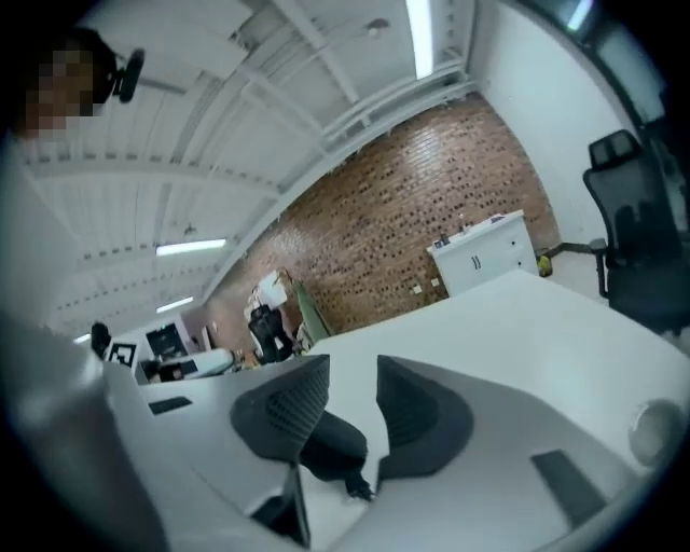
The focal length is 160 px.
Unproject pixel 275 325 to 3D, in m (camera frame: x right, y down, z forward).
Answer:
(-1.059, 0.706, 2.200)

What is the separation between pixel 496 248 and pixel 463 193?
2.695 feet

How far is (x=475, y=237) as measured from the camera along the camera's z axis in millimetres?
1272

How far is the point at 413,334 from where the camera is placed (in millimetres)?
391

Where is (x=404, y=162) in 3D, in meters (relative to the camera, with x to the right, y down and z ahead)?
(0.713, -1.450, 1.765)

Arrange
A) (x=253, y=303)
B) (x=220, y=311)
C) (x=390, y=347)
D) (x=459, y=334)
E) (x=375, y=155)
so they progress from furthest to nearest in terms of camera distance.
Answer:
(x=220, y=311) → (x=253, y=303) → (x=375, y=155) → (x=390, y=347) → (x=459, y=334)

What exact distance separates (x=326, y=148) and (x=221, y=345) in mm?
6905

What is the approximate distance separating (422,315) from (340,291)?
206.6 cm

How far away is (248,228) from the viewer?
299.3 centimetres

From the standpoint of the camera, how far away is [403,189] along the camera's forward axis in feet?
6.076

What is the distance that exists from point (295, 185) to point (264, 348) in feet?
8.148

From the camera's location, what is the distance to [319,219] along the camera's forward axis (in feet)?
7.798

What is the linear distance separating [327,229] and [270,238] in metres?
1.247

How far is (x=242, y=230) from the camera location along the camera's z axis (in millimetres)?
3081

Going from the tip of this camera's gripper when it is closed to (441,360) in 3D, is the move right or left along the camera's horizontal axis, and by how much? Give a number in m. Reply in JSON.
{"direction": "right", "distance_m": 0.179}

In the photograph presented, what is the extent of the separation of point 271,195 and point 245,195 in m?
0.433

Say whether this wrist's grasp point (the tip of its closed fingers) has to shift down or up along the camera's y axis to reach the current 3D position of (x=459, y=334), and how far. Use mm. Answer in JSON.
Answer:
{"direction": "down", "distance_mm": 68}

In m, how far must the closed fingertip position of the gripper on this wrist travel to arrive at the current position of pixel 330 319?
2.665

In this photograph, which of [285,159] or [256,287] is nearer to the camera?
[285,159]

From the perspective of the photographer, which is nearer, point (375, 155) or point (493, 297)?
point (493, 297)

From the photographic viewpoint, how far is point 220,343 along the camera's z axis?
16.066 feet

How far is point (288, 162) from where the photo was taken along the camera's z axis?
208.3 cm

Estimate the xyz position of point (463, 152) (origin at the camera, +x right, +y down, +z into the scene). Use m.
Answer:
(1.398, -1.516, 1.461)

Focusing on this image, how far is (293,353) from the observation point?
2263 mm

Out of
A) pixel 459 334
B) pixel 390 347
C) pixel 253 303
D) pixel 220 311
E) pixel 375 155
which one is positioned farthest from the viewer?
pixel 220 311

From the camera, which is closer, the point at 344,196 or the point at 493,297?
the point at 493,297

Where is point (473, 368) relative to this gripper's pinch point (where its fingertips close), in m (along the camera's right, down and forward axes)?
(0.203, 0.091, 0.092)
